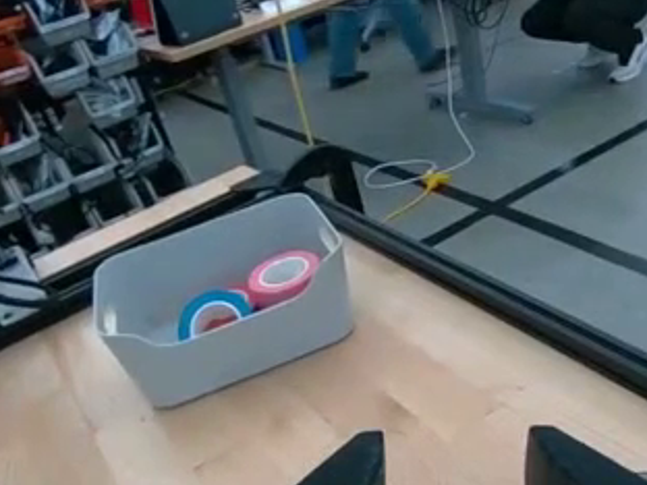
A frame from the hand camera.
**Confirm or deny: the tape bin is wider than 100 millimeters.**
Yes

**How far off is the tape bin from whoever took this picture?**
Roughly 592 millimeters

